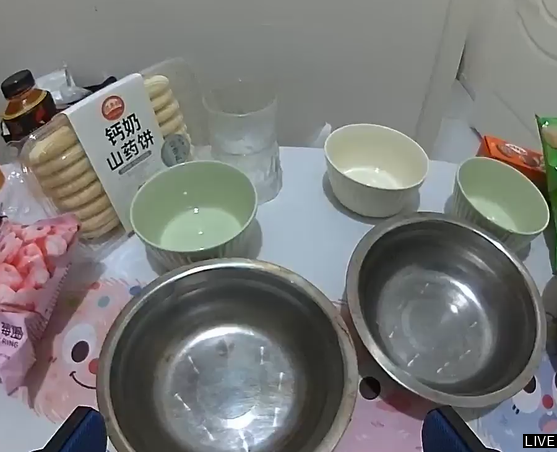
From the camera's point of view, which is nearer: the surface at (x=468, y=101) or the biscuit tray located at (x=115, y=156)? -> the biscuit tray located at (x=115, y=156)
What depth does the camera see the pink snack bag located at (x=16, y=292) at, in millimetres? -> 256 mm
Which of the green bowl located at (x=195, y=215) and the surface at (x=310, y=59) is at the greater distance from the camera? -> the surface at (x=310, y=59)
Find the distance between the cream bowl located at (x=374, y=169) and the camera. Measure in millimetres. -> 452 mm
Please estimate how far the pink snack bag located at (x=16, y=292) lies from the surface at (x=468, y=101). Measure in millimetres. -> 2464 mm
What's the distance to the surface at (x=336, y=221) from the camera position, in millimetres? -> 401 mm
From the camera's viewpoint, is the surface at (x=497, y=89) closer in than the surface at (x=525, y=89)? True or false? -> false
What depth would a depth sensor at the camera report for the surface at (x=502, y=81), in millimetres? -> 1558 mm
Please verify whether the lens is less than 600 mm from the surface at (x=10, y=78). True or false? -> true
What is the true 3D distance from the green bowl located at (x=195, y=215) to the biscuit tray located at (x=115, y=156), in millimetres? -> 107 mm
